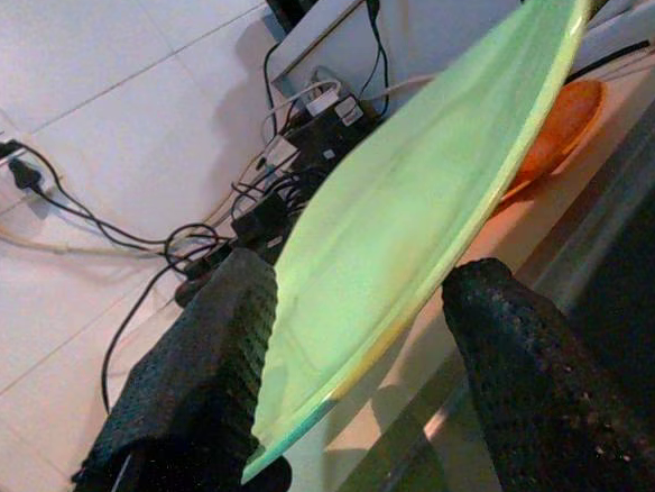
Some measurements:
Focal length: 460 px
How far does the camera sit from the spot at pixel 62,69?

683 mm

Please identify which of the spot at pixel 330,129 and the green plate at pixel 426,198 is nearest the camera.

the green plate at pixel 426,198

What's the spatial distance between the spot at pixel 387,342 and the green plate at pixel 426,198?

95 mm

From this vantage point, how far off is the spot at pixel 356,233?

225 mm

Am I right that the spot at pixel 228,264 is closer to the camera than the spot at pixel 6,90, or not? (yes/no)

yes

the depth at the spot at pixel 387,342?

90 mm

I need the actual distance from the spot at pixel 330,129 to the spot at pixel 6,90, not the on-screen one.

473 mm

